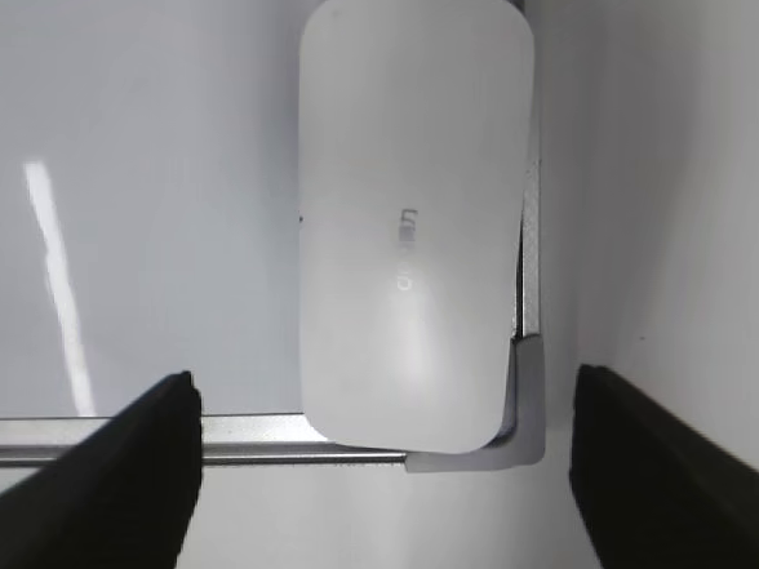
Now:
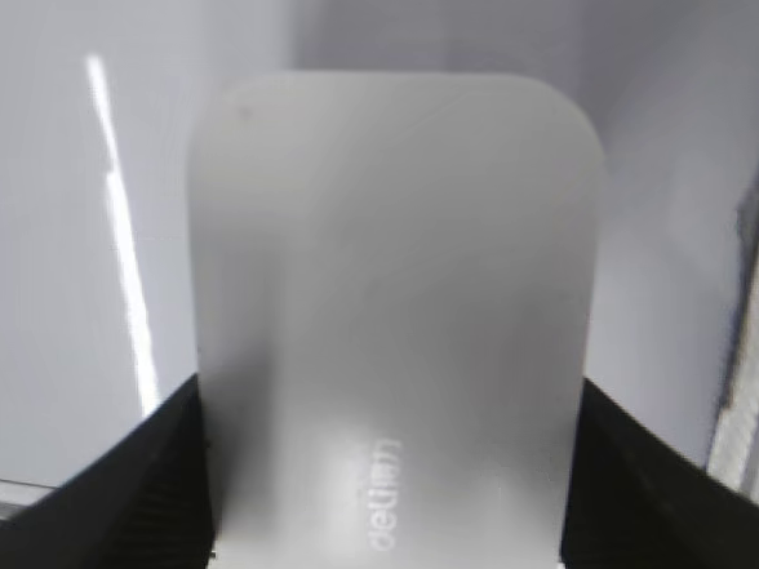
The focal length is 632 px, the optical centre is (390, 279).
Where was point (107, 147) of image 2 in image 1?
out of view
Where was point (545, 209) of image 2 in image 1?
out of view
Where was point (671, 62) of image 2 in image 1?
out of view
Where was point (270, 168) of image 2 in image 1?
out of view
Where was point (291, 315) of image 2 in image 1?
out of view
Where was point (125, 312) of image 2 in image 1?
out of view
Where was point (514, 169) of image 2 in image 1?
out of view
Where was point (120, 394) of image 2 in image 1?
out of view
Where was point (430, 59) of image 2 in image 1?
out of view
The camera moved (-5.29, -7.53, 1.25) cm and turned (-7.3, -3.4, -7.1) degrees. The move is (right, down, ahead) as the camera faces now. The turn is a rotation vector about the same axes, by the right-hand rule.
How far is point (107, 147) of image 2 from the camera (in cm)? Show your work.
Match in image 1: out of view, so can't triangulate
Depth by eye ≈ 19.1 cm
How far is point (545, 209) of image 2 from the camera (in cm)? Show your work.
Match in image 1: out of view, so can't triangulate
Depth by eye ≈ 9.6 cm
